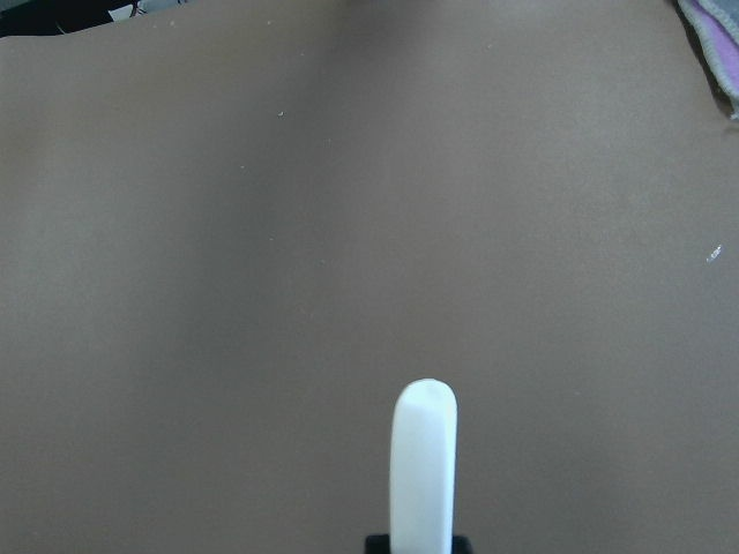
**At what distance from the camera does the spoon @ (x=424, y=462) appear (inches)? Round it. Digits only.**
5

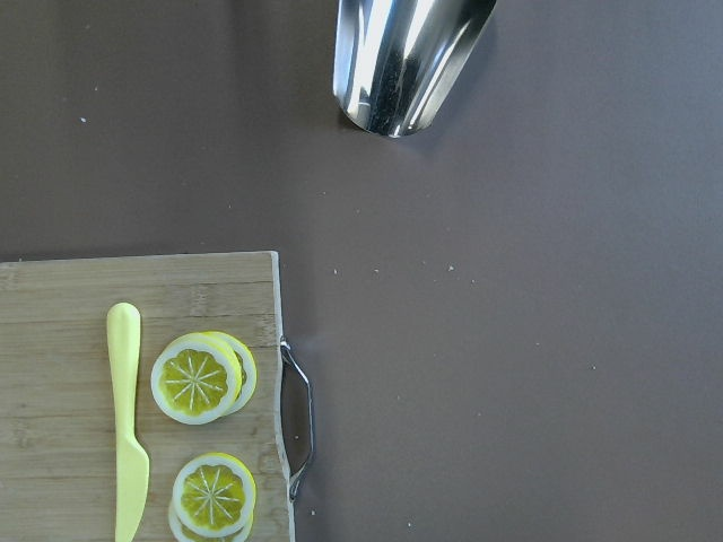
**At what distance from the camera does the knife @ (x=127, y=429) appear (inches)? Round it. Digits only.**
14

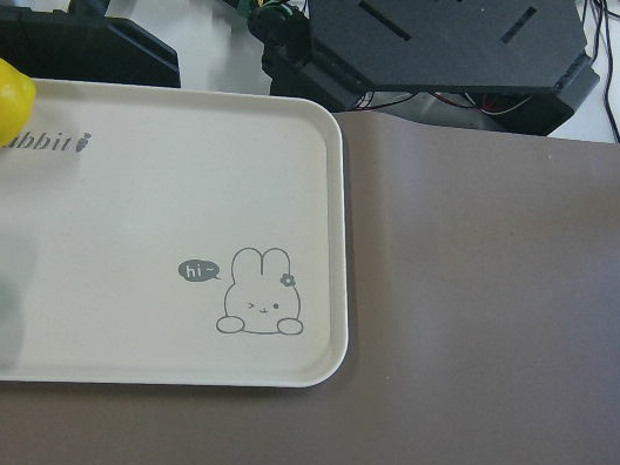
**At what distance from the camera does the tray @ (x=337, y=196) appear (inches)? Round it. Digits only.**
16

